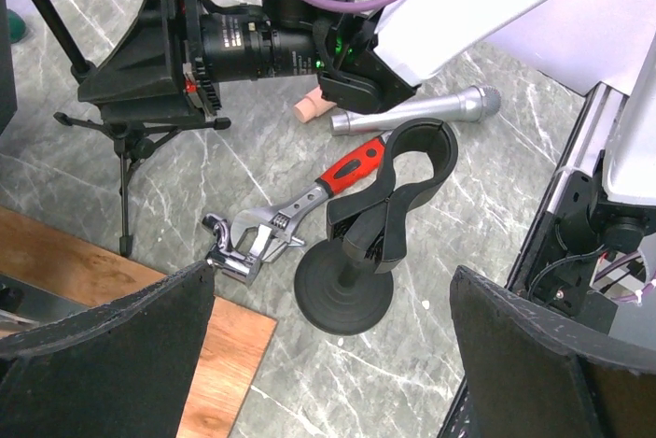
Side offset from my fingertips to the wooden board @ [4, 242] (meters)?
0.344 meters left
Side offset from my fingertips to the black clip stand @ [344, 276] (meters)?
0.001 meters right
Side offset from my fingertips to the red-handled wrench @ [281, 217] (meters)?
0.072 meters left
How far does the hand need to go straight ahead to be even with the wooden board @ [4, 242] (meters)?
0.156 meters
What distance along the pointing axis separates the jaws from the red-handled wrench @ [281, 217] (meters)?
0.214 meters
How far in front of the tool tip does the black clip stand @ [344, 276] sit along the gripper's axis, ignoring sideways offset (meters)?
0.148 meters
